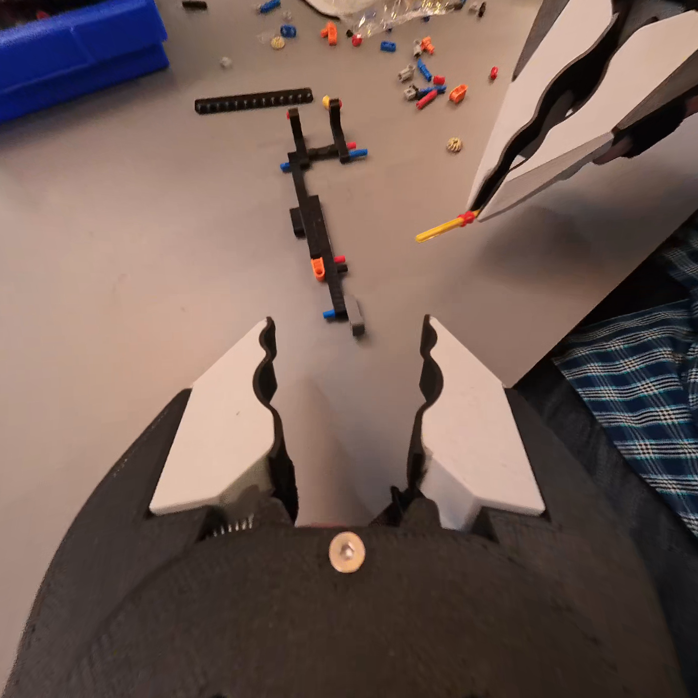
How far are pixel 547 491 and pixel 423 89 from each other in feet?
1.09

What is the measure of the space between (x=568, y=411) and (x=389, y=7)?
41.8 centimetres

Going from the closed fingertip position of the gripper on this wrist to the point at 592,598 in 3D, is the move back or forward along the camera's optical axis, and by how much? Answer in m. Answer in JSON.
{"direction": "back", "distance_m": 0.105}

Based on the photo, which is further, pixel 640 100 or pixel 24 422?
pixel 24 422

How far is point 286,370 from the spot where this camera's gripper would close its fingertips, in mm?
63

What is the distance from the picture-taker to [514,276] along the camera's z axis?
0.21 meters

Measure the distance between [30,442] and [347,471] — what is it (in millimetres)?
190

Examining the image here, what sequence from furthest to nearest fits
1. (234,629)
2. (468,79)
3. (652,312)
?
1. (468,79)
2. (652,312)
3. (234,629)

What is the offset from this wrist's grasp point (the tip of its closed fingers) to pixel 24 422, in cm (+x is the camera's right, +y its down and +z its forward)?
(-19.8, 6.0, 2.7)

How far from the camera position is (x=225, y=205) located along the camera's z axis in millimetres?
229

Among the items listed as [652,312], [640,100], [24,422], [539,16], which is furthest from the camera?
[652,312]

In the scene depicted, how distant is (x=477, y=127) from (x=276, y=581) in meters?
0.34

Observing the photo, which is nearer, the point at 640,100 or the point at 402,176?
the point at 640,100

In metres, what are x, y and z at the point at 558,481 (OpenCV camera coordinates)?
(0.046, 0.029, 0.064)

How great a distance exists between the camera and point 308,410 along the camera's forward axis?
18.2 centimetres

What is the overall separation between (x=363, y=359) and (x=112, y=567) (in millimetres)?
153

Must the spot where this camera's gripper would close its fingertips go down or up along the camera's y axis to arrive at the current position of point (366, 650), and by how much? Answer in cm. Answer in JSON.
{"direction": "down", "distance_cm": 5.6}

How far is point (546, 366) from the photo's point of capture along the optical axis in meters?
0.22

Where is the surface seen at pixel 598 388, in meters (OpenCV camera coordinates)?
(0.173, 0.027, 0.203)

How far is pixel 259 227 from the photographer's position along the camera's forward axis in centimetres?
22.3

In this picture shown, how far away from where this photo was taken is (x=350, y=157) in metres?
0.24

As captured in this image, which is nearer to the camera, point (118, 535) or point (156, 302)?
point (118, 535)

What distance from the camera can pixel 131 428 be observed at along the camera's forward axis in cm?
17.8

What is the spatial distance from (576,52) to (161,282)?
26.8 centimetres

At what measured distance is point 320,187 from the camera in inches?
9.25

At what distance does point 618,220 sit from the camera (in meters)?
0.23

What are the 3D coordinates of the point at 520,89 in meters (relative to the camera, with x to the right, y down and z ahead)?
(0.090, -0.136, 0.154)
